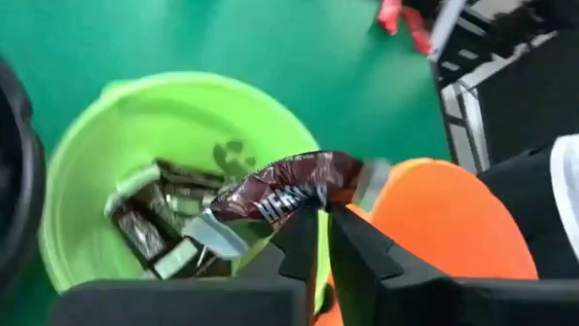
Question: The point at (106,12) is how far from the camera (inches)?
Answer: 11.7 in

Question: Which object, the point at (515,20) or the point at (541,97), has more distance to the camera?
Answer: the point at (541,97)

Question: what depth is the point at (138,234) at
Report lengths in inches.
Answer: 9.1 in

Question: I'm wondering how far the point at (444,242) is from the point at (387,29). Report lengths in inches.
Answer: 14.3 in

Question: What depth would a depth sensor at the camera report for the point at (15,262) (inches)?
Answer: 4.1 in

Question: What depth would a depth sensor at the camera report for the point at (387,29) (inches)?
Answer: 19.7 in

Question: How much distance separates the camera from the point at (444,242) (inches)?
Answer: 11.0 in

